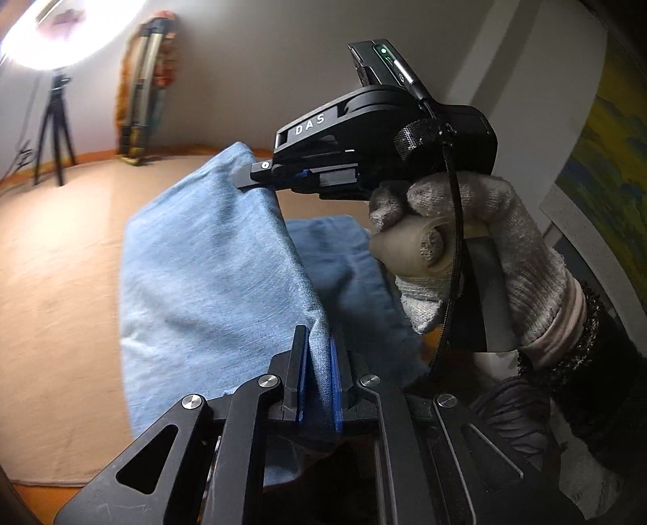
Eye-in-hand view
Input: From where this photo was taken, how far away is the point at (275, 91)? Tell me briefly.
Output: Depth: 50.9 centimeters.
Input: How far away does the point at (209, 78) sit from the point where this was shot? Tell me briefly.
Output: Somewhere near 40.2 centimeters.
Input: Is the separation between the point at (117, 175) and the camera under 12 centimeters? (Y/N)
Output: N.
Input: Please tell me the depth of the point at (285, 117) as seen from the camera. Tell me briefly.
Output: The point at (285, 117) sits about 58.1 centimeters away.
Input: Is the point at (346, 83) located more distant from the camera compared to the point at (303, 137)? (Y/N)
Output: Y.
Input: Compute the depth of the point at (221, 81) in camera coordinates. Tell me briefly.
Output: Around 42.3 centimeters.
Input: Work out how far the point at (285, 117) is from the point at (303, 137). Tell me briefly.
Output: Roughly 60.1 centimeters in a straight line.
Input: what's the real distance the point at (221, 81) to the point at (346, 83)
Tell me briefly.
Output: The distance is about 35.8 centimeters.
